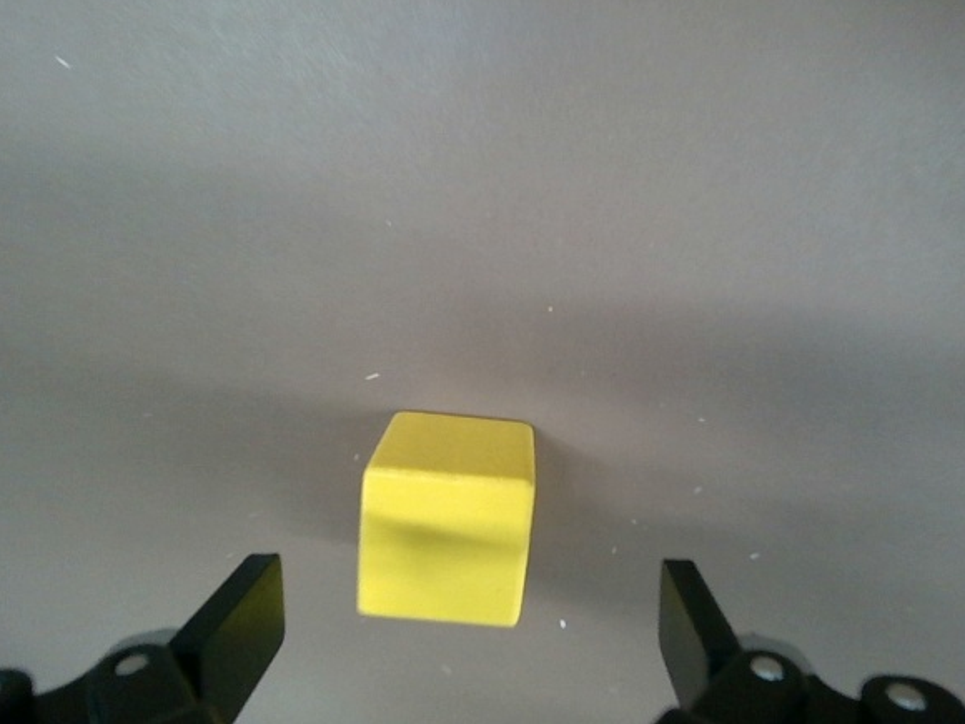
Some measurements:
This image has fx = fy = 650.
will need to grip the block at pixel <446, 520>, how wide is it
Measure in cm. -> Close to 5.0cm.
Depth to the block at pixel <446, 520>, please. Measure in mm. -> The camera is 187mm from the block at pixel <446, 520>.
